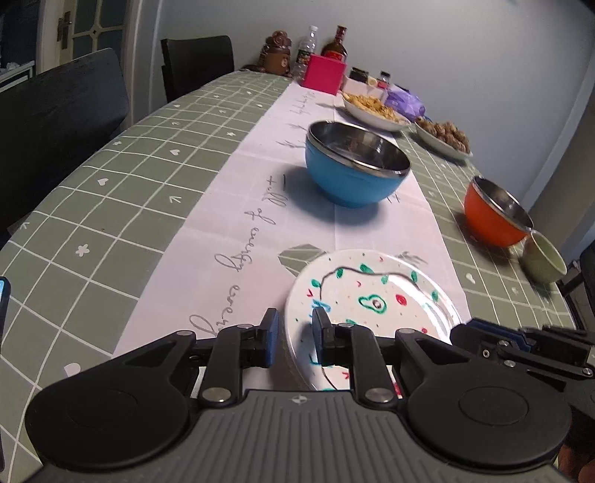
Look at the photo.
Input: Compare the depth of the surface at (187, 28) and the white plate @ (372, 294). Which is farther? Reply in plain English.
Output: The surface at (187, 28) is more distant.
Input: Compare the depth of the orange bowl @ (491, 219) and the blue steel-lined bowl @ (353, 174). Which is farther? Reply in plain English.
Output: The orange bowl is more distant.
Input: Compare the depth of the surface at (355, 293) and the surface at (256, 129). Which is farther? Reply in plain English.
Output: The surface at (256, 129) is more distant.
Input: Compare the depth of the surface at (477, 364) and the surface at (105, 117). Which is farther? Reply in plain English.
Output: The surface at (105, 117) is more distant.
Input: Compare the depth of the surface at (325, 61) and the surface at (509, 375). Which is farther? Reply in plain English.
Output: The surface at (325, 61) is more distant.
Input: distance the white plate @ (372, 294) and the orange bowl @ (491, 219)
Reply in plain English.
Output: Estimated: 25.9 centimetres.
